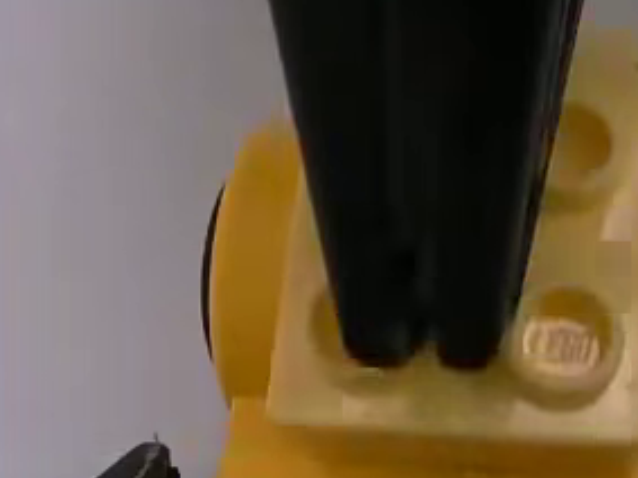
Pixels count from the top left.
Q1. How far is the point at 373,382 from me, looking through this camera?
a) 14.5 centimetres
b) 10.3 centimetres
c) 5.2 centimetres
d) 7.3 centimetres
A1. d

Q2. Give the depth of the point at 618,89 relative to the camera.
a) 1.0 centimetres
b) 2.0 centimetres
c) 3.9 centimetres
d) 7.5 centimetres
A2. d

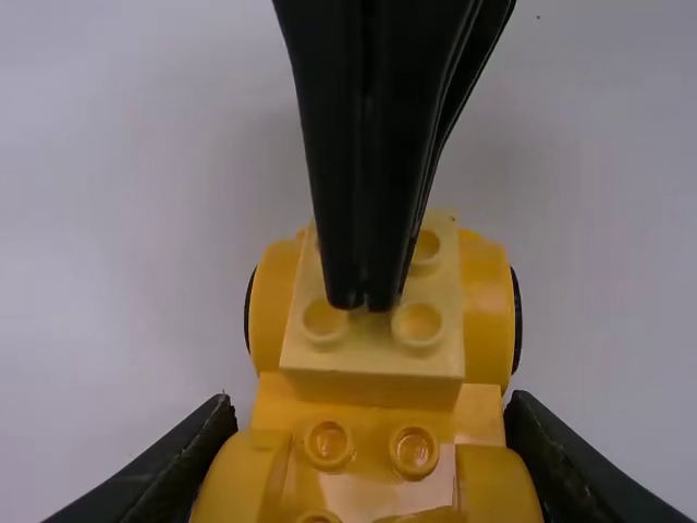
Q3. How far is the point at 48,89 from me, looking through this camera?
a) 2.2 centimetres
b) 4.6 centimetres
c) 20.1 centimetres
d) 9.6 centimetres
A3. c

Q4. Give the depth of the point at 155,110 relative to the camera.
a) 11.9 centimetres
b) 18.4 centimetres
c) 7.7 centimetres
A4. b

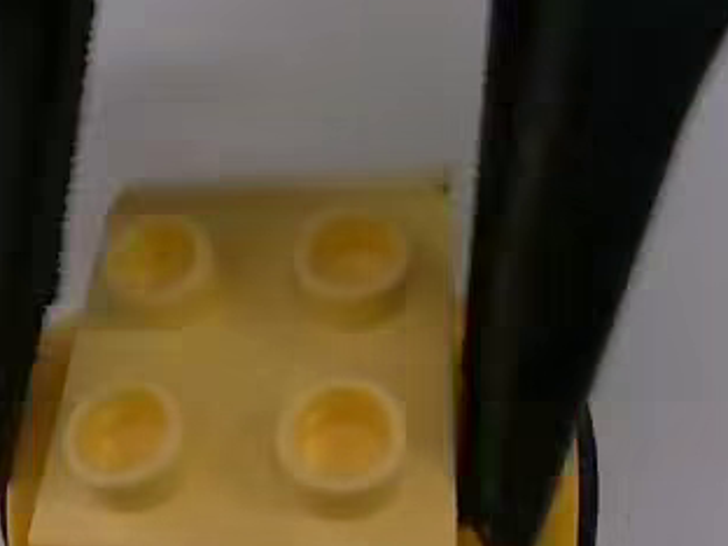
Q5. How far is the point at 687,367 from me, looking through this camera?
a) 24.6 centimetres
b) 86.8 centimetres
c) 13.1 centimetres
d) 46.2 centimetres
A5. c

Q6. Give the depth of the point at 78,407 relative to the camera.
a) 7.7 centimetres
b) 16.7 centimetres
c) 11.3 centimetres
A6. a

